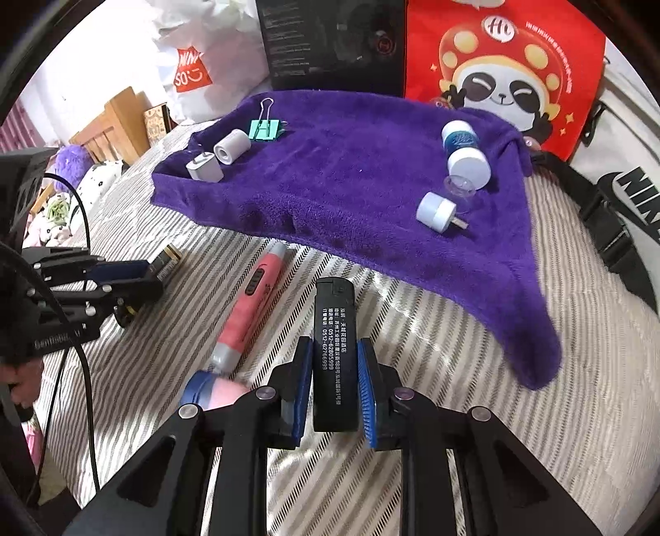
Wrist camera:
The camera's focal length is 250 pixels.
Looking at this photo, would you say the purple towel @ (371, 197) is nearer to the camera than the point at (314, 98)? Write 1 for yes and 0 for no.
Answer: 1
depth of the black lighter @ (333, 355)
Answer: ~0.114 m
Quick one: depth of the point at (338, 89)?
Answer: ~0.281 m
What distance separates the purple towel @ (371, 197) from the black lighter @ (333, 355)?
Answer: ~0.126 m
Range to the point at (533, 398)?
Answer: ~0.104 m
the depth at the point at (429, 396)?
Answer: ~0.117 m
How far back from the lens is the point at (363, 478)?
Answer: ~0.098 m
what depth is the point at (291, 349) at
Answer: ~0.138 m
